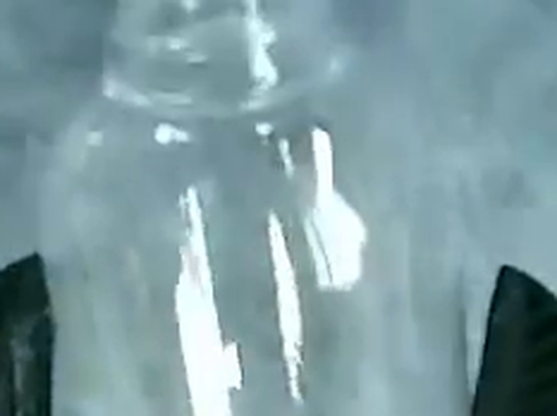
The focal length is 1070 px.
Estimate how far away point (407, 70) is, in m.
0.124
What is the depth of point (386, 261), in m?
0.128
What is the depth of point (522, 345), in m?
0.106
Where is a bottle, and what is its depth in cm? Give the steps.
Pixel: (261, 393)
Opposite edges: (49, 276), (420, 265)
Size in the image = √((420 - 49)² + (276 - 265)²) = 371 px
True size ≈ 4.4 cm
Depth = focal length · true size / size in the image = 1070 · 4.4 / 371 = 12.7 cm
